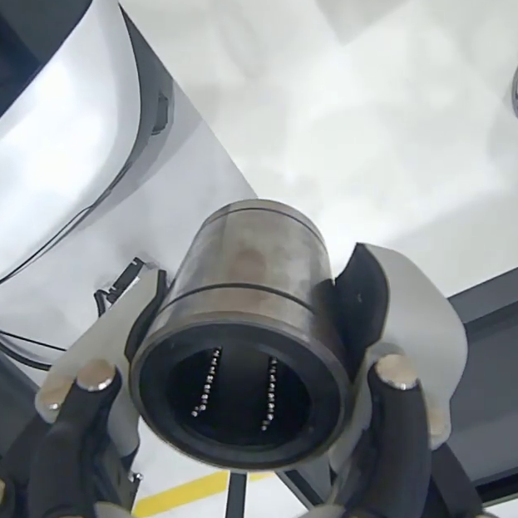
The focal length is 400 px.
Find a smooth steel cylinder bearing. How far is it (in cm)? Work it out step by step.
Position in the image: (239, 373)
Opposite edges: (202, 460), (318, 233)
Apparent size = sqrt((318 - 202)**2 + (460 - 233)**2) = 255 px
Actual size ~ 7.4 cm
Distance from the camera = focal length * actual size / apparent size = 400 * 7.4 / 255 = 11.6 cm
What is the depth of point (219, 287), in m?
0.095
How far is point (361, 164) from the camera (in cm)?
25.4
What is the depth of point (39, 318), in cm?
110.2
